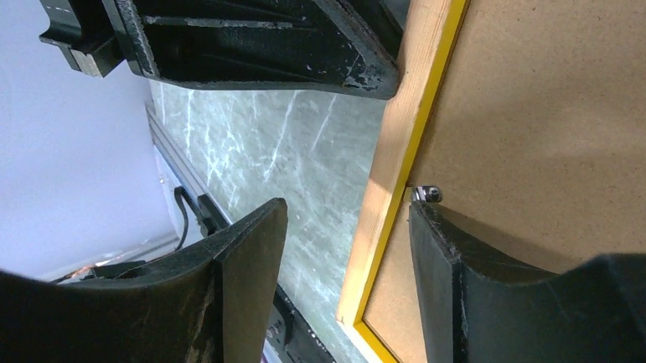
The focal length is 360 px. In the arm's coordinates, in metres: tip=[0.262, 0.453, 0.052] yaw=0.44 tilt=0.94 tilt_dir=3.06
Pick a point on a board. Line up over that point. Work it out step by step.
Board: at (586, 86)
Where the gripper would land: (377, 192)
Gap right in the image ≈ 0.067 m
Gap up in the image ≈ 0.058 m
Image right, in the arm's axes = (cos(yaw), sin(yaw)) = (cos(0.44), sin(0.44)) = (0.905, 0.426)
Image up, in the arm's axes = (-sin(yaw), cos(yaw)) = (-0.426, 0.905)
Move = gap right × image right + gap up × image up = 0.067 × (0.905, 0.426) + 0.058 × (-0.426, 0.905) = (0.036, 0.081) m
Goal = tip + move = (0.262, 0.453) + (0.036, 0.081) = (0.298, 0.534) m
Length of the move = √(0.036² + 0.081²) = 0.089 m
Already lined up (within 0.02 m)? 0.089 ≥ 0.02, so no
